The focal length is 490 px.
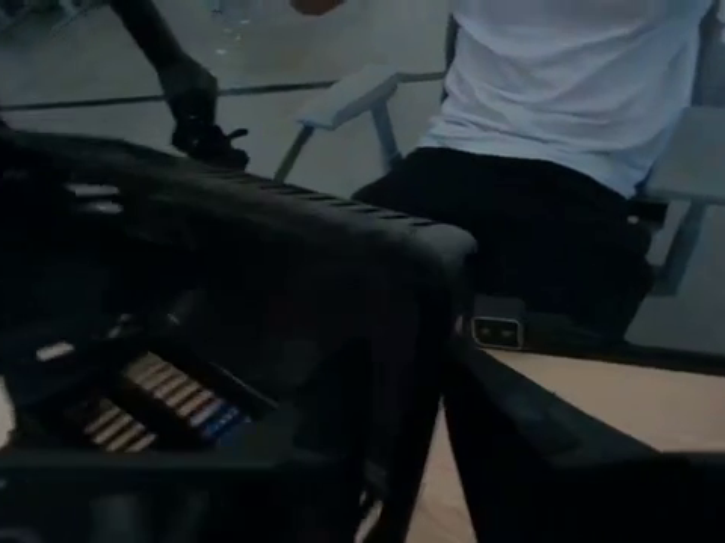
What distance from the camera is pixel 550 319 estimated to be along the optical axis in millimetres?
449

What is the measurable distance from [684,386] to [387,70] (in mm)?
683

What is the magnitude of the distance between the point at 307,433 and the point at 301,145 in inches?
74.86

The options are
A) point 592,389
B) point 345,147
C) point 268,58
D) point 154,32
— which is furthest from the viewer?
point 268,58

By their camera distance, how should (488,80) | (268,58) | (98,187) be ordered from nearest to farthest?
(98,187), (488,80), (268,58)

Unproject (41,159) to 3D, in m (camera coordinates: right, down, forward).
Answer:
(-0.092, -0.032, 0.140)

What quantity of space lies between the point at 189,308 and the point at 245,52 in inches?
107.49

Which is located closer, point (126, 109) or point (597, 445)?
point (597, 445)

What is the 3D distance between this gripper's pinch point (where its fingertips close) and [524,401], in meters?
0.04

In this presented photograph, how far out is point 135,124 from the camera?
7.830 feet

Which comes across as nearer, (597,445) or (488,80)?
(597,445)

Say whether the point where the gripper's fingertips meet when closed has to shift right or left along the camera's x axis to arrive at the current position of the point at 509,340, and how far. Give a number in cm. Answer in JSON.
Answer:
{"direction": "right", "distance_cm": 12.0}

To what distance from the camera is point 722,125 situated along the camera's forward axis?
2.061 feet

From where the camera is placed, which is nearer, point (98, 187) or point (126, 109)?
point (98, 187)

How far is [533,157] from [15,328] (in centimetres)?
67.3

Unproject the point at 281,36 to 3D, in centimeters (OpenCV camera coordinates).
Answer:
(-42.3, -123.1, 257.1)

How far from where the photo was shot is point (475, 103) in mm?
732

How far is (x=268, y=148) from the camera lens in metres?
1.93

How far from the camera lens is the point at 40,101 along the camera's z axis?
9.189ft

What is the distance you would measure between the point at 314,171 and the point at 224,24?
1.69 metres

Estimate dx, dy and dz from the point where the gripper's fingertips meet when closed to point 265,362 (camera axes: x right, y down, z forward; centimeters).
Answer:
(-4.1, 0.8, 4.0)

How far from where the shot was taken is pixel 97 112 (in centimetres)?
259.1

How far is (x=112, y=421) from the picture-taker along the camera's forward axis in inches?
5.87

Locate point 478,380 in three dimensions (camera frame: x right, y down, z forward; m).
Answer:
(0.019, 0.018, 0.081)

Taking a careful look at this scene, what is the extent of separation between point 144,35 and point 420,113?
1384 millimetres

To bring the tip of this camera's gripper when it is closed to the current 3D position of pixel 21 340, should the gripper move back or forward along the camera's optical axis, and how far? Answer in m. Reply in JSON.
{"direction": "forward", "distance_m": 0.042}

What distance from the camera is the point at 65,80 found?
2909 mm
